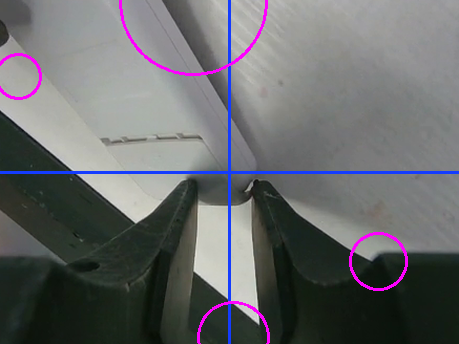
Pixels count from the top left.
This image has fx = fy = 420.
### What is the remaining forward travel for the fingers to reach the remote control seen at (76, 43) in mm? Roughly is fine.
Approx. 15 millimetres

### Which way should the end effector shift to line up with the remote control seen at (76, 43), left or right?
Left

